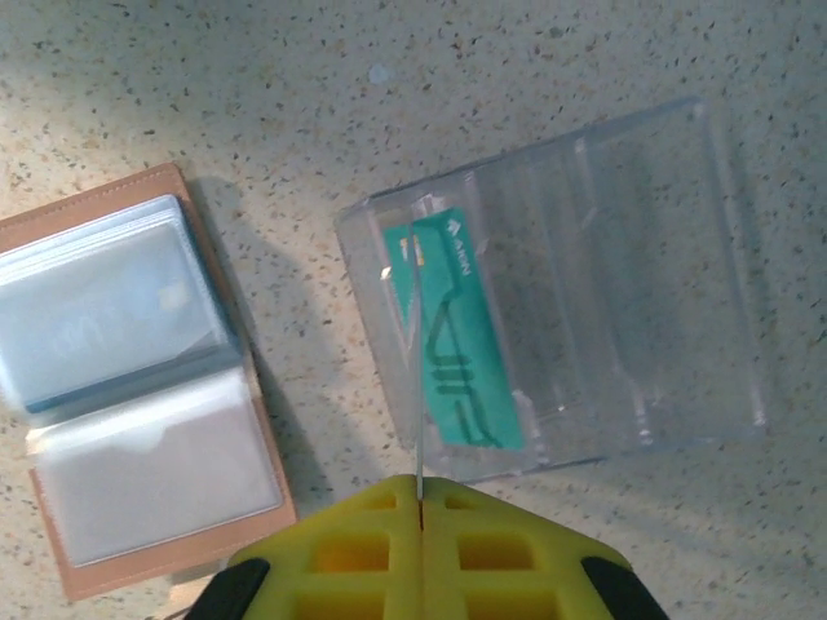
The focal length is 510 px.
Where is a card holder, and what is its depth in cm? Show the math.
Position in the image: (127, 371)
Edge pixels: (71, 198), (188, 567)
Span in the image = √((188 − 71)² + (567 − 198)²) = 387 px
Actual span ≈ 15.9 cm
Distance = focal length × actual span / span in the image = 510 × 15.9 / 387 = 21.0 cm
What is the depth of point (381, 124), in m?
0.201
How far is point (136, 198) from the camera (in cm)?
20.3
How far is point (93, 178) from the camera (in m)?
0.204
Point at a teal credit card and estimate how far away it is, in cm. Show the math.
Position in the image: (469, 401)
Edge pixels: (420, 218), (481, 445)
Span in the image = √((481 − 420)² + (445 − 218)²) = 235 px
Actual span ≈ 8.4 cm
Distance = focal length × actual span / span in the image = 510 × 8.4 / 235 = 18.2 cm
